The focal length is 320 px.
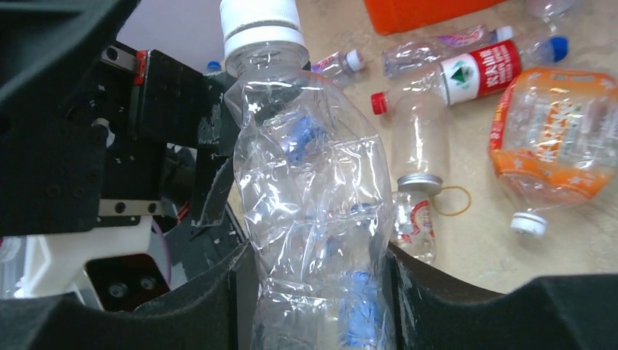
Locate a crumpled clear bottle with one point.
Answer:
(306, 168)

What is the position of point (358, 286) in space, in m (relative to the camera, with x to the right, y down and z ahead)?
(0.017, 0.042, 0.125)

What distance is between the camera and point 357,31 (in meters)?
0.578

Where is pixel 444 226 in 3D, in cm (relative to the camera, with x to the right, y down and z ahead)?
(16.7, 6.0, 40.6)

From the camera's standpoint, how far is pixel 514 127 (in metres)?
0.370

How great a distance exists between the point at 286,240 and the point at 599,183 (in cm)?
37.7

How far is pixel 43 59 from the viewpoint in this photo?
106mm

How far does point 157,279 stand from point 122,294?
2.2 cm

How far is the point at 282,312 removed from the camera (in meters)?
0.127

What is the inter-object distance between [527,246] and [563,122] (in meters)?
0.147

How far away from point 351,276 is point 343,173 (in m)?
0.042

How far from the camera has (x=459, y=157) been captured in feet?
1.415

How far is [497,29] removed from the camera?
1.447 ft

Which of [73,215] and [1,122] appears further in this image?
[73,215]

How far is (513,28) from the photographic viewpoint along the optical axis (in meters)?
0.470

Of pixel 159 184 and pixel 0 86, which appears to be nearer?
pixel 0 86

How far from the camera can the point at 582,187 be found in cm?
33.4

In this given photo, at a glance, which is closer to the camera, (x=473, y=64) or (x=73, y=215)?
(x=73, y=215)
